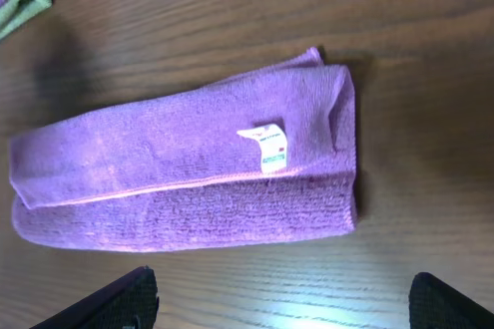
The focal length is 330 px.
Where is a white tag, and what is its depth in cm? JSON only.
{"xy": [269, 136], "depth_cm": 19.2}
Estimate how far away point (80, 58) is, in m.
0.306
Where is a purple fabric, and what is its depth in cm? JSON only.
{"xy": [139, 178], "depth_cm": 23.3}
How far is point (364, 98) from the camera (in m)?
0.191
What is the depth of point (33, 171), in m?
0.262
